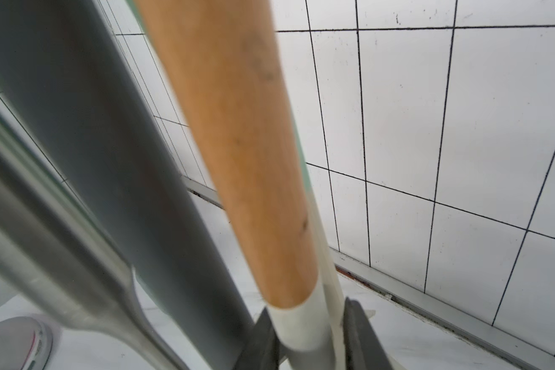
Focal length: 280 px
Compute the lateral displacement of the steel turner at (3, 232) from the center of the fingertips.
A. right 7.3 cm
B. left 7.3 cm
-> B.
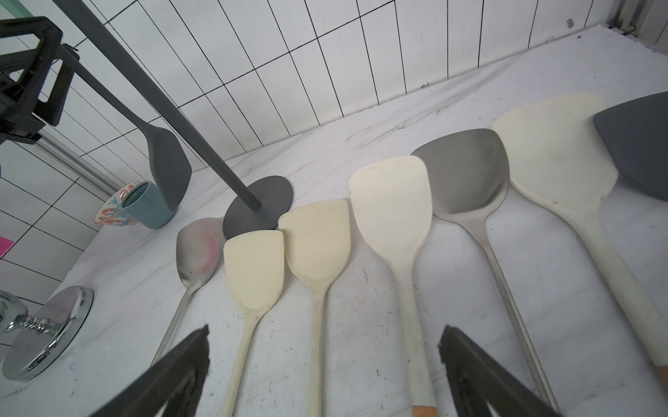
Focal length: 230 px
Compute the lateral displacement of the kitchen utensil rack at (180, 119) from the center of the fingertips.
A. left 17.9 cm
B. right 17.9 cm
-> A.
